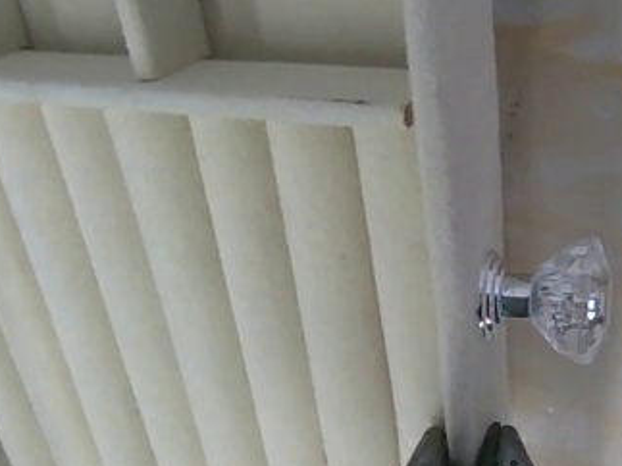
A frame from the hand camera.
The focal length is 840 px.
Input: In this picture, how far from the camera is the surface at (2, 413) in centimetres?
Output: 21.2cm.
Input: Give the depth of the ridged beige drawer located at (162, 303) relative to the camera. (Unit: centimetres)
Output: The camera is 17.6cm from the ridged beige drawer located at (162, 303).
Input: What's the distance from my viewpoint to the surface at (272, 282) in centimetres?
Output: 16.5cm from the camera.
Input: How much is the distance from the surface at (2, 413) to the ridged beige drawer located at (162, 303) in centimetres?
Output: I get 6.3cm.
Input: distance camera the surface at (83, 447)
(Unit: centimetres)
Output: Its depth is about 20.9cm.
Input: Distance of the surface at (540, 20) from the lens in centimetres?
Output: That's 16.7cm.
Input: From where this photo was taken, how far away is the surface at (455, 70) in centimetres?
Output: I'd say 11.2cm.
Input: How do the surface at (357, 85) and the surface at (118, 262) compare, which is closer to the camera?
Output: The surface at (357, 85) is the nearer one.
